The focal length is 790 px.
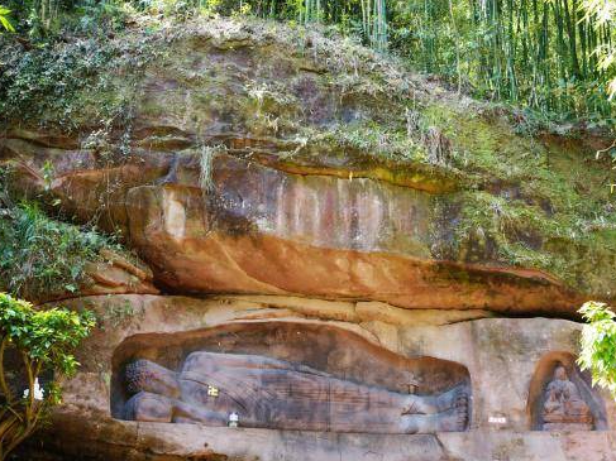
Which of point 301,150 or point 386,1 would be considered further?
point 386,1

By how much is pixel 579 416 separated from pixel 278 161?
5.14 metres

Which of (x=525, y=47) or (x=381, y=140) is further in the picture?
(x=525, y=47)

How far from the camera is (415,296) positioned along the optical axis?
413 inches

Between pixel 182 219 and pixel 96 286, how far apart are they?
4.24 ft

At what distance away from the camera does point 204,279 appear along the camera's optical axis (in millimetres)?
10049

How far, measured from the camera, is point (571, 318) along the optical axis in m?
11.0

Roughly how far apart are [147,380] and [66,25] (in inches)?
210

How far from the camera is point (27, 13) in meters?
11.8

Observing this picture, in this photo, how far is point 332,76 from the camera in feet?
36.2

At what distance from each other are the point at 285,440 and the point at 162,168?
12.0ft

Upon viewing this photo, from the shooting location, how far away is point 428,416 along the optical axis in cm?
1036

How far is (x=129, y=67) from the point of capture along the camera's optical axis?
415 inches

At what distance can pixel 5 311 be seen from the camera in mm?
7357

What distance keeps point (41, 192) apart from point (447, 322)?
556 cm

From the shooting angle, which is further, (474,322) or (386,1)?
(386,1)

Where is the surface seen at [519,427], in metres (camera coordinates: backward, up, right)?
(-10.19, -2.54, 2.72)

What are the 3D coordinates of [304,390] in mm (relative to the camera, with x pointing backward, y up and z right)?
(-10166, -2067, -49)

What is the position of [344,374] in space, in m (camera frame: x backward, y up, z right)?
(-10.54, -1.92, 0.49)

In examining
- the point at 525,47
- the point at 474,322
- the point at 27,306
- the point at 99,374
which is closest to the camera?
the point at 27,306

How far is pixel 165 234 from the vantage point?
962 cm

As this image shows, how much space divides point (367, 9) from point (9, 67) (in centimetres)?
568

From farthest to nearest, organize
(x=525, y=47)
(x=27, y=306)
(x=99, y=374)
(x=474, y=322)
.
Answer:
(x=525, y=47), (x=474, y=322), (x=99, y=374), (x=27, y=306)
